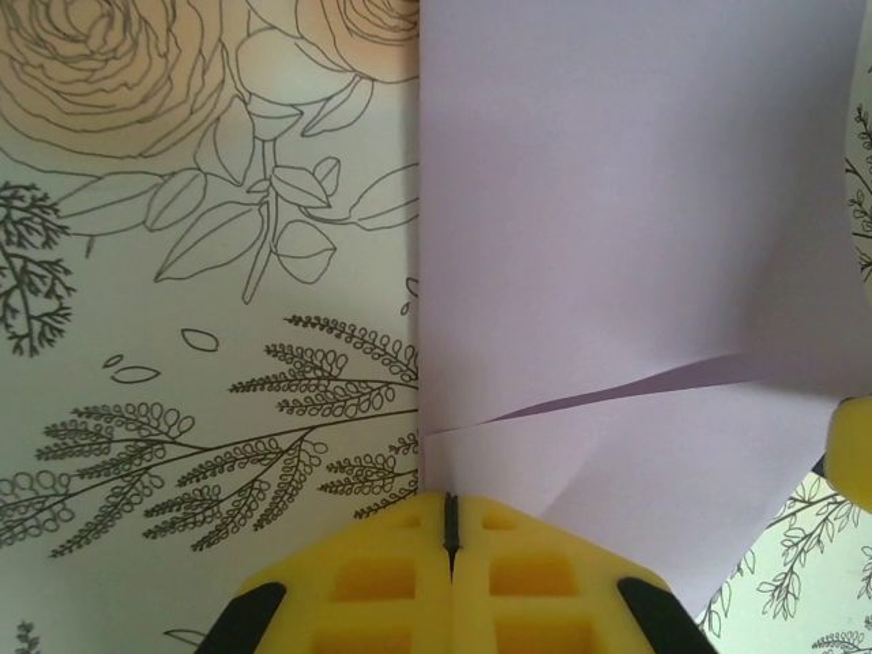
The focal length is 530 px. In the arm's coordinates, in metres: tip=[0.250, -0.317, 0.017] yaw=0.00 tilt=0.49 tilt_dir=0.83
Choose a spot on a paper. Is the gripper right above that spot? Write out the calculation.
Paper: at (624, 150)
Spot straight below the gripper: (446, 516)
Gap right in the image: about 0.036 m
Gap up in the image: about 0.066 m
Image right, in the arm's axes = (cos(yaw), sin(yaw)) = (cos(0.00), sin(0.00)) = (1.000, 0.000)
Image up, in the arm's axes = (-sin(yaw), cos(yaw)) = (0.000, 1.000)
Move = gap right * image right + gap up * image up = 0.036 * (1.000, 0.000) + 0.066 * (0.000, 1.000) = (0.036, 0.066) m
Goal = tip + move = (0.250, -0.317) + (0.036, 0.066) = (0.286, -0.251) m
Distance to move = sqrt(0.036^2 + 0.066^2) = 0.075 m
Lined up (within 0.02 m)? 0.075 >= 0.02, so no
